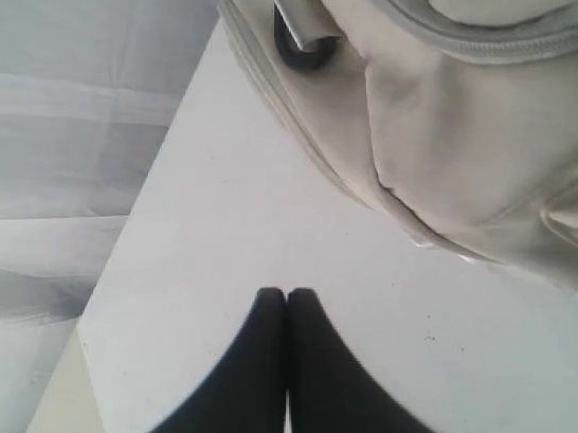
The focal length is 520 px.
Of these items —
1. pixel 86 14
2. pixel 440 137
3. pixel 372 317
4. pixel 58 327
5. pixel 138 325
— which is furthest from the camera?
pixel 58 327

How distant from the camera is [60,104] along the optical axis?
0.65m

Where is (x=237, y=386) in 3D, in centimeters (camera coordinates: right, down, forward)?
(-0.8, 2.5, 7.9)

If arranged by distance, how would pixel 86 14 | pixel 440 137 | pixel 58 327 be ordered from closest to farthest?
pixel 440 137, pixel 86 14, pixel 58 327

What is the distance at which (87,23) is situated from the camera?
1.991 feet

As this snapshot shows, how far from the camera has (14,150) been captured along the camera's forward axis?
2.174 ft

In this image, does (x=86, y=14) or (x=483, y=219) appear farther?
(x=86, y=14)

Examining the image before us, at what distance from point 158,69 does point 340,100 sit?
0.53m

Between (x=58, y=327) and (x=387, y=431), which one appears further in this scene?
(x=58, y=327)

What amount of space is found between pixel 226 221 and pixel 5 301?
1.476 feet

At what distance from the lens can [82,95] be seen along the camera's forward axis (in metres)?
0.66

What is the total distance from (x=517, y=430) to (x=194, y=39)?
1.904 ft

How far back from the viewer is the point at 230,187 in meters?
0.61

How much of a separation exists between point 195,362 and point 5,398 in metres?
0.55

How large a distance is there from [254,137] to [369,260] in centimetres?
21.4

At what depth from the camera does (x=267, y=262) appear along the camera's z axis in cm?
55.2

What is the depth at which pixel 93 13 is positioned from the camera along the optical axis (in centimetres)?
60.3

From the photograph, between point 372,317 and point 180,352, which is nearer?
point 372,317

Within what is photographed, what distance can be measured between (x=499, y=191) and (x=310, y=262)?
0.33m

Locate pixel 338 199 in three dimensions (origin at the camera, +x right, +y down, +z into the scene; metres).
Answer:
(0.046, -0.016, 0.483)

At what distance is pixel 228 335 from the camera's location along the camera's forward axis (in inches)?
23.39

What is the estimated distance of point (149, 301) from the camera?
735mm

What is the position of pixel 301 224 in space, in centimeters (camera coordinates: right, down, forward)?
(1.2, 0.8, 51.8)
